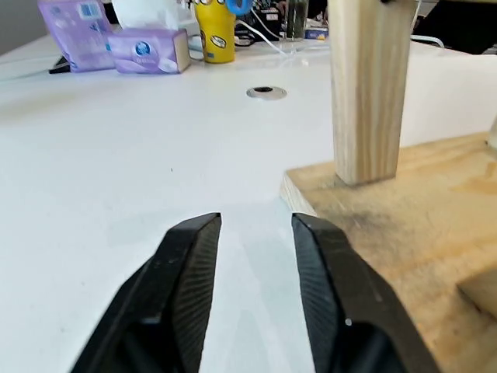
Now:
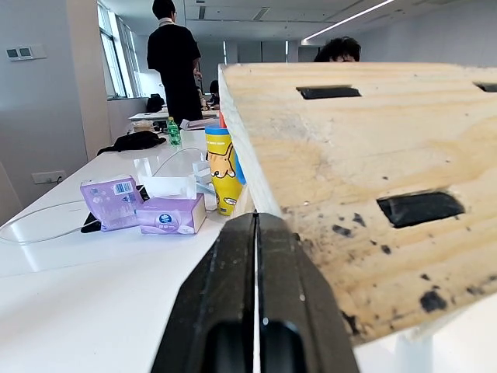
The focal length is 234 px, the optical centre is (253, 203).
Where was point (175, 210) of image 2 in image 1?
[154, 37]
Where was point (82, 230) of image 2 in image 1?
[51, 72]
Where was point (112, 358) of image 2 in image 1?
[94, 135]
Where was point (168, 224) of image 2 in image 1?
[147, 58]
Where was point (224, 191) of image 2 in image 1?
[210, 25]
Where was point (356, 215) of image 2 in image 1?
moved
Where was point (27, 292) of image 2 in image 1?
out of view
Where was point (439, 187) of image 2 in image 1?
out of view
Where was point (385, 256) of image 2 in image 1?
moved
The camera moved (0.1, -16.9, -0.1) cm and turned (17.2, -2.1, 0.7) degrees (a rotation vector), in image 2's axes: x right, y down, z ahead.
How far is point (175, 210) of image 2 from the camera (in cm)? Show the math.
Same point in image 1: (154, 37)
Lens distortion: small
Corrected for the turn = (154, 37) rotated by (-17.2, 2.1, -0.7) degrees = (176, 129)
Shift in y = 129 - 210 = -81 px
Pixels from centre = 129 - 203 = -74 px
Depth = (focal length × move down - pixels from centre × move ahead) / shift = (234 × (-16.9) - (-74) × (-0.1)) / (-81) = (-3954.6 - 7.4) / (-81) = -3962 / (-81) = 48.9 cm
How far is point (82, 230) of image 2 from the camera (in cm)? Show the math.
Same point in image 1: (51, 72)
Lens distortion: small
Corrected for the turn = (51, 72) rotated by (-17.2, 2.1, -0.7) degrees = (84, 157)
Shift in y = 157 - 230 = -73 px
Pixels from centre = 157 - 203 = -46 px
Depth = (focal length × move down - pixels from centre × move ahead) / shift = (234 × (-16.9) - (-46) × (-0.1)) / (-73) = (-3954.6 - 4.6) / (-73) = -3959.2 / (-73) = 54.2 cm
